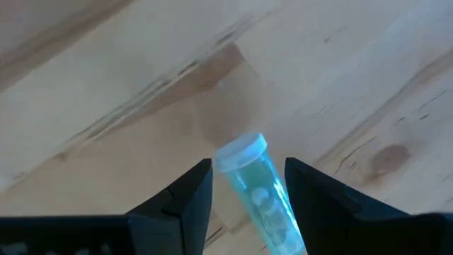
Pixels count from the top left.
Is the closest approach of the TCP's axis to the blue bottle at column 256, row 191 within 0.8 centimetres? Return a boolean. false
